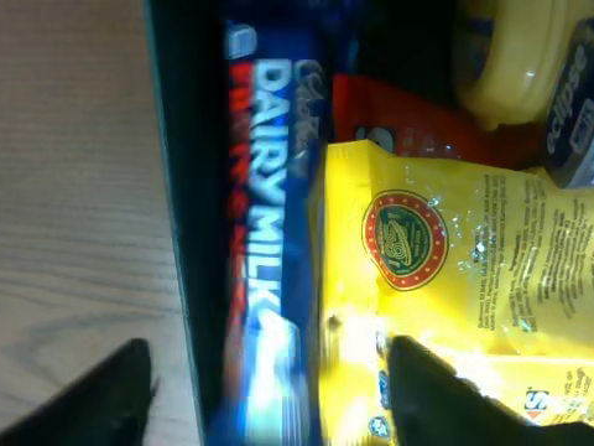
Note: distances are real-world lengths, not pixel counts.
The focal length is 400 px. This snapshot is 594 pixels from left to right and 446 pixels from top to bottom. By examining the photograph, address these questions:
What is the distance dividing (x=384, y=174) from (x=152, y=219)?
124 millimetres

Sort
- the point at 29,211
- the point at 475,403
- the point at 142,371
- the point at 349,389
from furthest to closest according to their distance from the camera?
the point at 29,211 > the point at 349,389 > the point at 142,371 > the point at 475,403

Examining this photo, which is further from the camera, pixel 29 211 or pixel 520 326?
pixel 29 211

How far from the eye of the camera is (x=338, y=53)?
0.14 meters

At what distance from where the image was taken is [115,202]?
0.19 meters

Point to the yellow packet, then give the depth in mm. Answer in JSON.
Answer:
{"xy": [491, 285], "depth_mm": 115}

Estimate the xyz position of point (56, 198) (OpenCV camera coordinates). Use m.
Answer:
(-0.123, -0.012, 0.196)

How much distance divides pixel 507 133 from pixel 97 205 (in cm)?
18.1

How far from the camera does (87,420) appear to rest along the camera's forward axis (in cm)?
6.1

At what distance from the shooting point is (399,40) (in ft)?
0.53

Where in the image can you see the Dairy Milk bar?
[275,249]

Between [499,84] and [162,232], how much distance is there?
15.4 centimetres

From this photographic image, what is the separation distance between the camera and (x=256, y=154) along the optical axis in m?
0.14

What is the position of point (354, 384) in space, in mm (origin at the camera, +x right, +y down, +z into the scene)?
(19, 55, 137)

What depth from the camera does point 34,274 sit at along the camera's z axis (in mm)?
211

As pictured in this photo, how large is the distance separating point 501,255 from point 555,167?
0.03 meters

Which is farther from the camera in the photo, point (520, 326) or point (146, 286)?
point (146, 286)

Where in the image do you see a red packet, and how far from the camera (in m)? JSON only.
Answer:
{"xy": [392, 124], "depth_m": 0.143}

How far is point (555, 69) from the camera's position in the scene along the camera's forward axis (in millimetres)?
111

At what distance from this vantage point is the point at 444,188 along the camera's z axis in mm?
118
